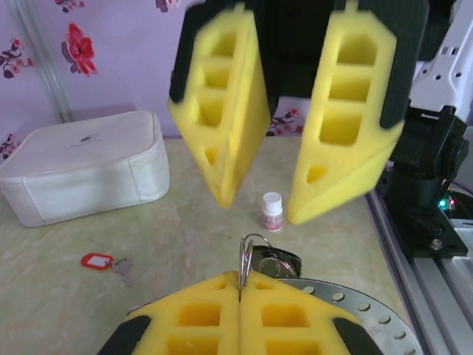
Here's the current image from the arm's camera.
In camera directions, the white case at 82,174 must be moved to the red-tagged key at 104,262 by 6.1 cm right, 11.8 cm down and 6.0 cm back.
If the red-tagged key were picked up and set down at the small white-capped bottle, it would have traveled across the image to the right.
